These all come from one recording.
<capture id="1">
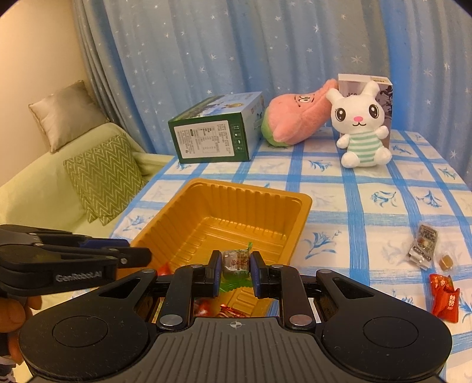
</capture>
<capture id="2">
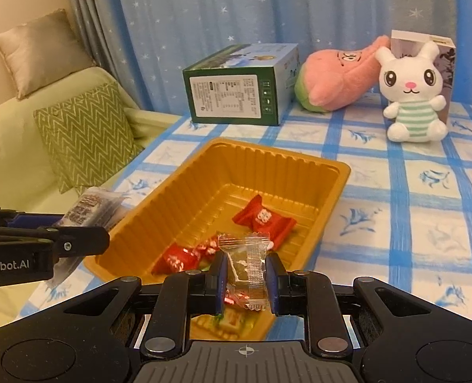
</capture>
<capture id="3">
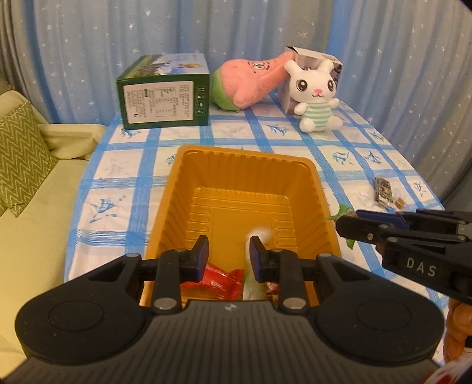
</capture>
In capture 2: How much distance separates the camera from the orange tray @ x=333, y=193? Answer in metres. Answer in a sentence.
From the lens, the orange tray @ x=333, y=193 is about 0.320 metres away.

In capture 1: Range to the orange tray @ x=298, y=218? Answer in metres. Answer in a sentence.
Judging by eye, the orange tray @ x=298, y=218 is 0.274 metres from the camera.

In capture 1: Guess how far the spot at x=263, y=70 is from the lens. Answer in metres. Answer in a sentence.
The camera is separated from the spot at x=263, y=70 by 0.746 metres.

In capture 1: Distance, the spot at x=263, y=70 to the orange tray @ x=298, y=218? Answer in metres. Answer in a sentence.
The distance from the spot at x=263, y=70 to the orange tray @ x=298, y=218 is 0.685 metres.

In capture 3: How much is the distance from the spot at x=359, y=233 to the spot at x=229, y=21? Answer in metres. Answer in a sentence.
The spot at x=359, y=233 and the spot at x=229, y=21 sit about 0.764 metres from each other.

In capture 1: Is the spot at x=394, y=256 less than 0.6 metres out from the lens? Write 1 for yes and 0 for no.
1

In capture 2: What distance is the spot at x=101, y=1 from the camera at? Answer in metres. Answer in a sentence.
Measured from the camera, the spot at x=101, y=1 is 1.078 metres away.

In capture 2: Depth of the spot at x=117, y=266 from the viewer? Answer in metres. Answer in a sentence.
Seen from the camera, the spot at x=117, y=266 lies at a depth of 0.319 metres.

